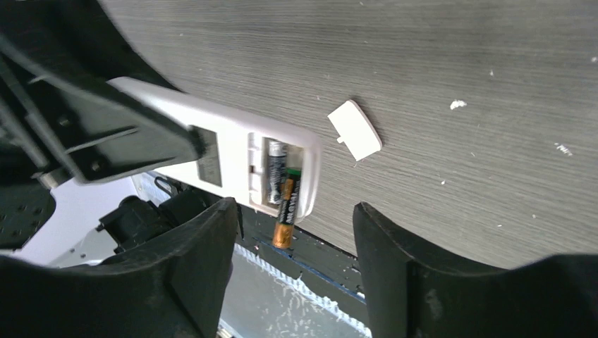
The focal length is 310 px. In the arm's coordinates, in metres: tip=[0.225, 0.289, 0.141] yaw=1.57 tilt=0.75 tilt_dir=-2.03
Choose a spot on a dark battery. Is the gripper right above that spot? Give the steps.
Dark battery: pixel (287, 211)
Spot straight below the gripper: (306, 195)
Offset right in the picture ≈ -0.006 m
Offset up in the picture ≈ -0.008 m
Picture right, in the arm's axes = (cos(yaw), sin(yaw)) = (cos(1.57), sin(1.57)) = (0.001, 1.000)
Picture up, in the arm's axes = (-sin(yaw), cos(yaw)) = (-1.000, 0.001)
Move = offset right · picture right + offset up · picture up = -0.006 · (0.001, 1.000) + (-0.008) · (-1.000, 0.001) = (0.008, -0.006) m
Target = tip + move = (0.225, 0.289) + (0.008, -0.006) = (0.233, 0.283) m
Length of the move = √(0.008² + (-0.006)²) = 0.010 m
Lined up (within 0.02 m)? 0.010 < 0.02, so yes
